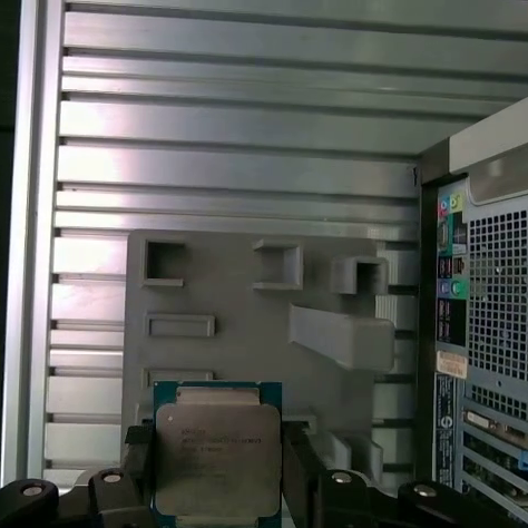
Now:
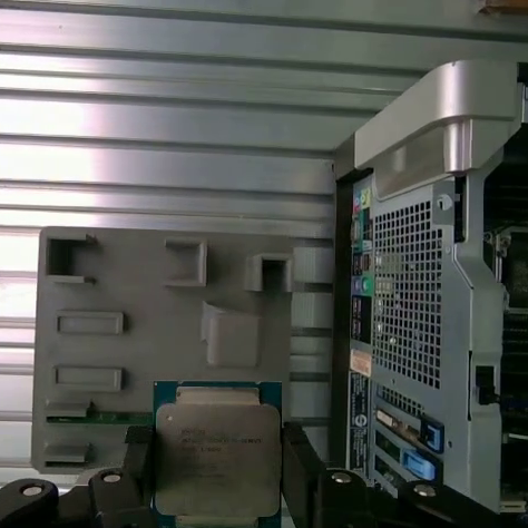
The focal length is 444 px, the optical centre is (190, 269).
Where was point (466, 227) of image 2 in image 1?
out of view
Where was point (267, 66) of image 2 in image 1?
[350, 71]
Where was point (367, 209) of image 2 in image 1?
[458, 213]
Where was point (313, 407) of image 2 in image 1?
[396, 408]
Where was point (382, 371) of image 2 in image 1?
[481, 373]
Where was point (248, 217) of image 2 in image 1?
[332, 221]
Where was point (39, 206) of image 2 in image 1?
[126, 209]
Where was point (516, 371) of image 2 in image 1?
out of view
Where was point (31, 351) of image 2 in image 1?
[119, 354]
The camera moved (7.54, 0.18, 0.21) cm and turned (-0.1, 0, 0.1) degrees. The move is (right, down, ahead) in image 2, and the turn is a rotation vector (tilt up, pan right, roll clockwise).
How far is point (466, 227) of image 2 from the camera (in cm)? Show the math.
In image 1: out of view, so can't triangulate
Depth by eye ≈ 24.1 cm
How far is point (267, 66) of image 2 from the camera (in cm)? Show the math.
In image 1: (350, 71)
Lens distortion: small
Corrected for the turn = (350, 71) rotated by (0.1, 0, -0.1) degrees = (350, 70)
Parallax in x = 350 − 267 = 83 px
Pixels from centre = 350 − 190 = 160 px
Depth = (focal length × move right − pixels from centre × move ahead) / parallax = (444 × 7.54 − 160 × 0.21) / 83 = (3347.76 − 33.6) / 83 = 3314.16 / 83 = 39.9 cm
